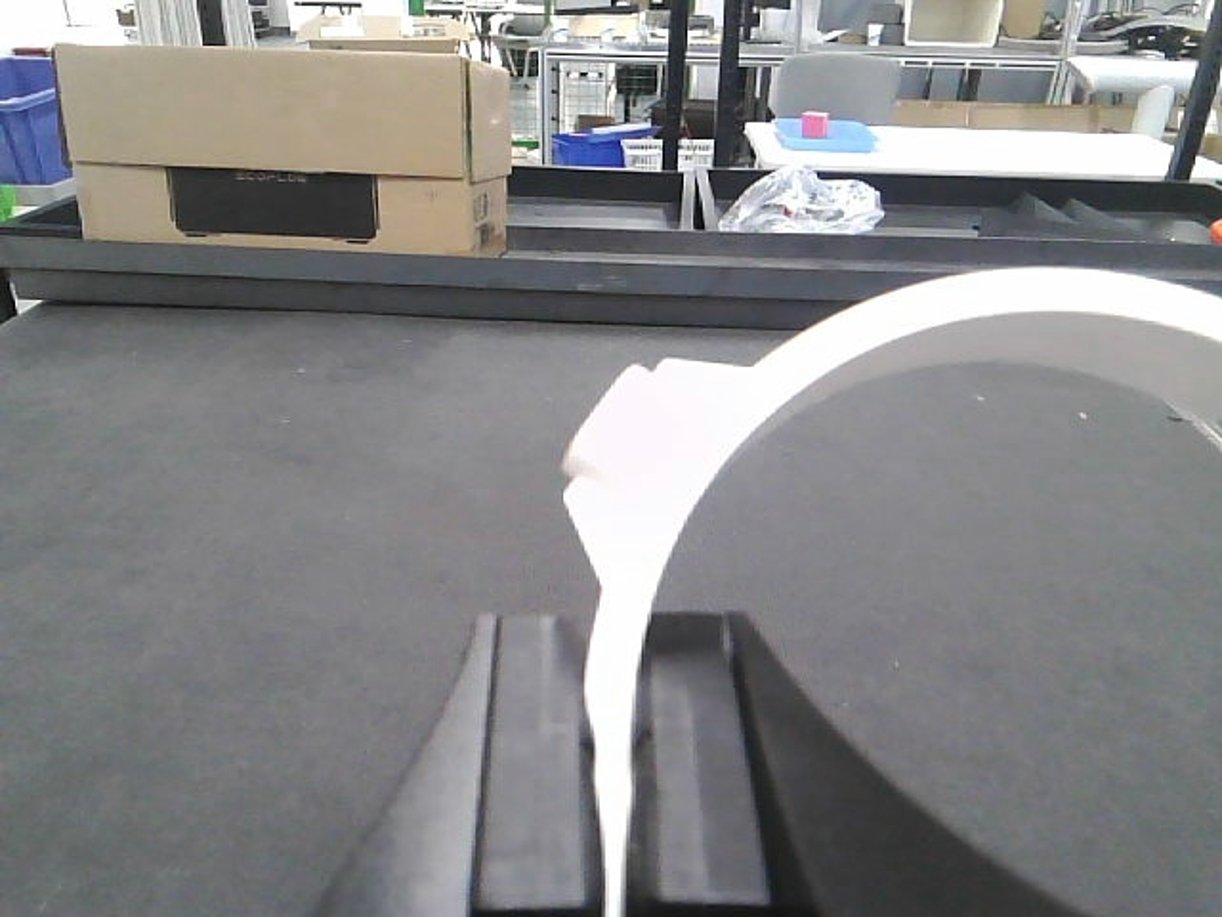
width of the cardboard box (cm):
21.9
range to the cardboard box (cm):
107.4
